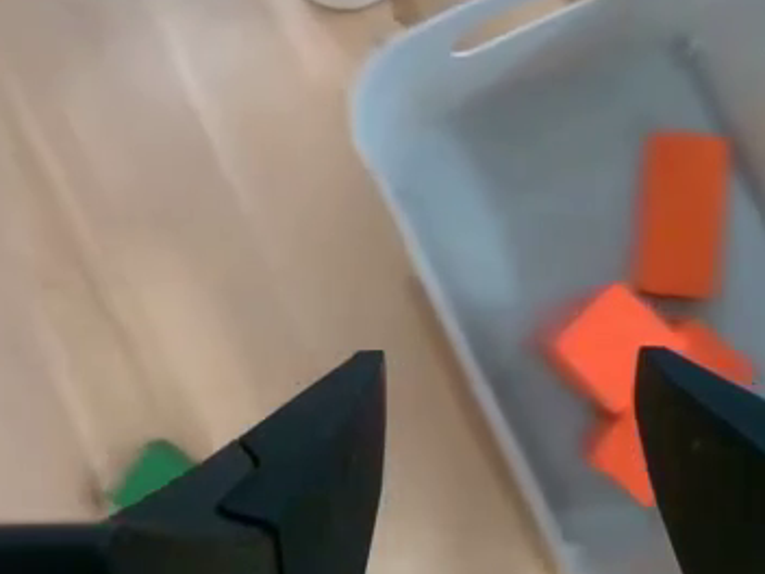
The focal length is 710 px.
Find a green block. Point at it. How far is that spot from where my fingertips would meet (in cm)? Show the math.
Where the fingertips would meet: pixel (518, 378), depth ≈ 10.9 cm
Green block: pixel (161, 464), depth ≈ 25.8 cm
Forward = object depth − fingertip depth = 25.8 − 10.9 = 14.9 cm
Right of the fingertips ≈ -11.7 cm
Down from the fingertips ≈ 5.7 cm
Total distance = √(forward² + right² + down²) = √(14.9² + (-11.7)² + 5.7²) = 19.8 cm
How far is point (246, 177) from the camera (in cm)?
27.7
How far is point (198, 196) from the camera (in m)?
0.275
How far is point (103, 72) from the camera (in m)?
0.278
